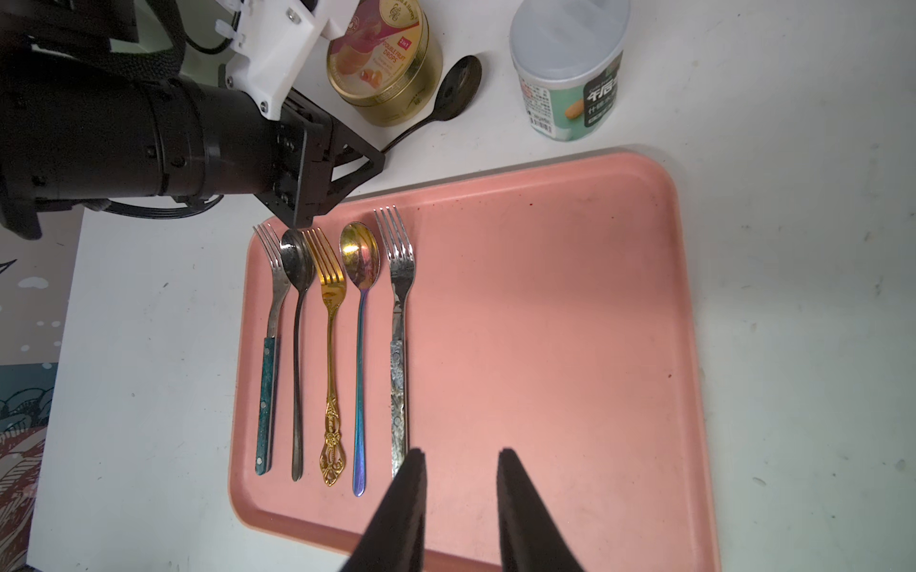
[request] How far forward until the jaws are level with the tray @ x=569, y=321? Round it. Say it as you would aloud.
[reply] thirteen centimetres
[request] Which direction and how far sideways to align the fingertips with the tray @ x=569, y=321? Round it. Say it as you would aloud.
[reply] right by eight centimetres
